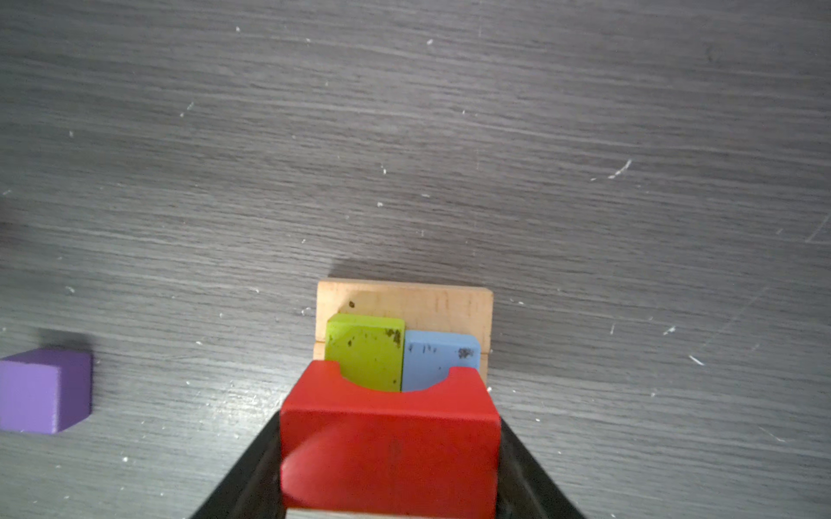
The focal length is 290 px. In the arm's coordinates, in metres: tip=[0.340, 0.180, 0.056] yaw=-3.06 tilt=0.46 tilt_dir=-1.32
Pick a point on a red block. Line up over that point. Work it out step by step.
Red block: at (390, 450)
Going straight down, the gripper lands at: (397, 426)
Offset right in the picture ≈ -0.001 m
Offset up in the picture ≈ 0.004 m
Picture right, in the arm's axes = (cos(yaw), sin(yaw)) = (cos(-3.06), sin(-3.06)) = (-0.997, -0.082)
Picture up, in the arm's axes = (-sin(yaw), cos(yaw)) = (0.082, -0.997)
Move = offset right · picture right + offset up · picture up = -0.001 · (-0.997, -0.082) + 0.004 · (0.082, -0.997) = (0.001, -0.004) m
Target = tip + move = (0.340, 0.180) + (0.001, -0.004) = (0.341, 0.176) m
Length of the move = √(0.001² + (-0.004)²) = 0.004 m
Lined up before the move (within 0.02 m)? 0.004 < 0.02, so yes
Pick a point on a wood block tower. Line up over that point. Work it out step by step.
Wood block tower: at (405, 298)
Going straight down, the gripper lands at: (397, 426)
Offset right in the picture ≈ 0.001 m
Offset up in the picture ≈ 0.036 m
Picture right, in the arm's axes = (cos(yaw), sin(yaw)) = (cos(-3.06), sin(-3.06)) = (-0.997, -0.082)
Picture up, in the arm's axes = (-sin(yaw), cos(yaw)) = (0.082, -0.997)
Move = offset right · picture right + offset up · picture up = 0.001 · (-0.997, -0.082) + 0.036 · (0.082, -0.997) = (0.002, -0.036) m
Target = tip + move = (0.340, 0.180) + (0.002, -0.036) = (0.342, 0.144) m
Length of the move = √(0.002² + (-0.036)²) = 0.036 m
Lined up before the move (within 0.02 m)? 0.036 ≥ 0.02, so no
